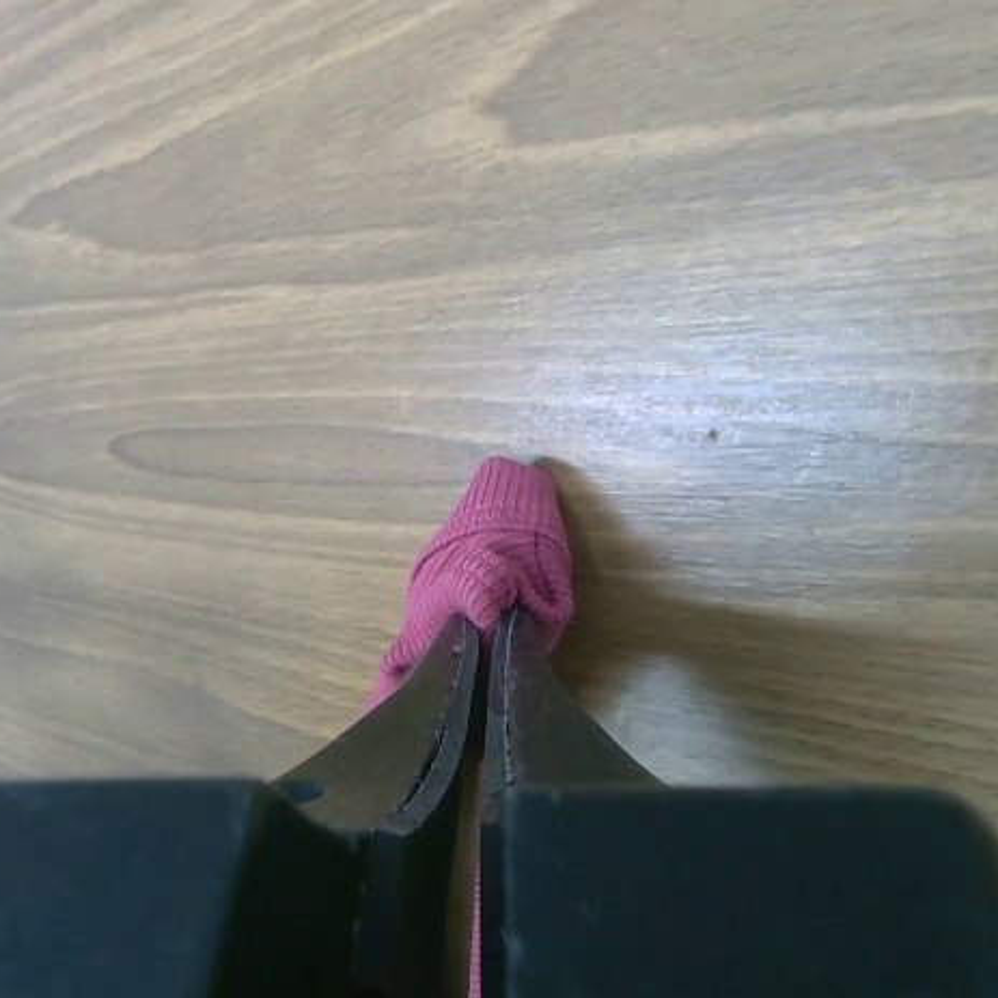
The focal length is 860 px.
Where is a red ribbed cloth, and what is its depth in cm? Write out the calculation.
Pixel: (501, 555)
Edges: (411, 573), (567, 624)
Size in pixels = sqrt((567 - 411)^2 + (624 - 573)^2) = 164 px
True size ≈ 3.0 cm
Depth = focal length * true size / size in pixels = 860 * 3.0 / 164 = 15.7 cm
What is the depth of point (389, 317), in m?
0.188
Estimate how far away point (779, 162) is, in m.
0.138
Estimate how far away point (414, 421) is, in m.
0.186
